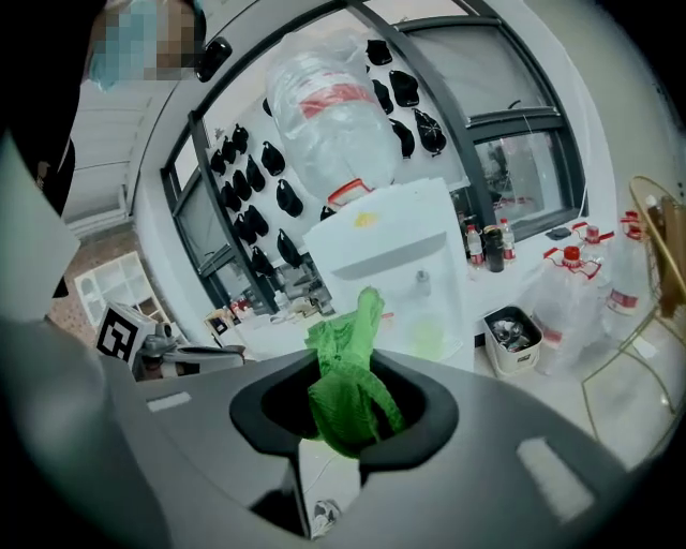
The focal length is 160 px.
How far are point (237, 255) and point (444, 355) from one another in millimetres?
1457

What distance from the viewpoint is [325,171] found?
0.322 m

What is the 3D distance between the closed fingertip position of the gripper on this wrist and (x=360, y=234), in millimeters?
223

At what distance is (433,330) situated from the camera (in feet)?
1.140

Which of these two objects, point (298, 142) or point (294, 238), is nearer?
point (298, 142)

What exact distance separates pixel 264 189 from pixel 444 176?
1.158m

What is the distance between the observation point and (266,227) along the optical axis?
3.672 ft

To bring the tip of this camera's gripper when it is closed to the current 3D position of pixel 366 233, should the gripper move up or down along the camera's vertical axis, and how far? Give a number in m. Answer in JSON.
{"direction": "up", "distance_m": 0.123}

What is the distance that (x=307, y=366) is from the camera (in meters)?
0.077

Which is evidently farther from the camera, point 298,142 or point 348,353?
point 298,142

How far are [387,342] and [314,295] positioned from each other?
562mm

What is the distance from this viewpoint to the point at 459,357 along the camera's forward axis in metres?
0.342

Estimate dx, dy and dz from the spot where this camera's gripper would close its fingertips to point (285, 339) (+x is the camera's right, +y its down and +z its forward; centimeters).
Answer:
(-39.4, 41.0, 91.6)

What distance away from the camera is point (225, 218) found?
1.108m

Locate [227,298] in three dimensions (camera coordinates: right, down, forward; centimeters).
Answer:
(-139.3, 32.1, 167.6)

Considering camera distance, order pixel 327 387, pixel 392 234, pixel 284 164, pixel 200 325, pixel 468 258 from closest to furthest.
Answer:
pixel 327 387
pixel 392 234
pixel 468 258
pixel 284 164
pixel 200 325

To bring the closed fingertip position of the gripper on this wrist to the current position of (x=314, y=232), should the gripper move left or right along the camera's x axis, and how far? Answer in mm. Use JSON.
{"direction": "left", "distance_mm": 52}

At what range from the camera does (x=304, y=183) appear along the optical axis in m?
0.389

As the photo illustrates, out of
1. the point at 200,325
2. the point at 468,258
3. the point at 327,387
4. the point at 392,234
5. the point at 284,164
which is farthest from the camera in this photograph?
the point at 200,325

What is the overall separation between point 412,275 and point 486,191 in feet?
2.489

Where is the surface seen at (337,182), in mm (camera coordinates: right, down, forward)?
(-15, -197, 330)

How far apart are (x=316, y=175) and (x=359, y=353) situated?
380mm

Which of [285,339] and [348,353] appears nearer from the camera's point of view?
[348,353]

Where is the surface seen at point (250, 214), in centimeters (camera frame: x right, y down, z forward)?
(-69.8, -42.3, 106.6)

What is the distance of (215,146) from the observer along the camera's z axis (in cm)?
95.9

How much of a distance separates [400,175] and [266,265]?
1.140 m

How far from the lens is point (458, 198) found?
0.757 m
